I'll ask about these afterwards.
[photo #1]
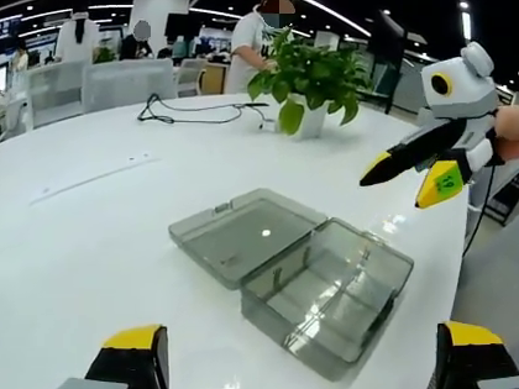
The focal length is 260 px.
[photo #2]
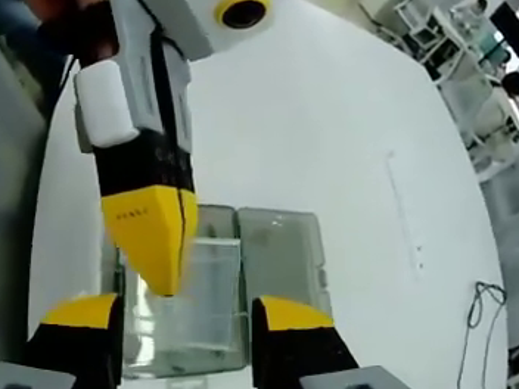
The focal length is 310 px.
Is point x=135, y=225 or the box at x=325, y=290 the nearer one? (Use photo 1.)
The box at x=325, y=290
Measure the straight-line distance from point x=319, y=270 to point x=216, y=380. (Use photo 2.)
Roughly 168 mm
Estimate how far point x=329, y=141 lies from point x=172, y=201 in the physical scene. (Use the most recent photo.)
Roughly 427 mm
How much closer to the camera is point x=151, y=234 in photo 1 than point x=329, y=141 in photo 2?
197 mm
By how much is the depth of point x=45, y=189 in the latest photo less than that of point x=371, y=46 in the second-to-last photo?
1297 mm
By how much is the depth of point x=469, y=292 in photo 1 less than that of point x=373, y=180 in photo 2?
283 mm
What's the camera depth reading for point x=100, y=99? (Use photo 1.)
Roughly 929 mm
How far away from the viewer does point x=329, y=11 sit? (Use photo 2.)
Roughly 2704 mm
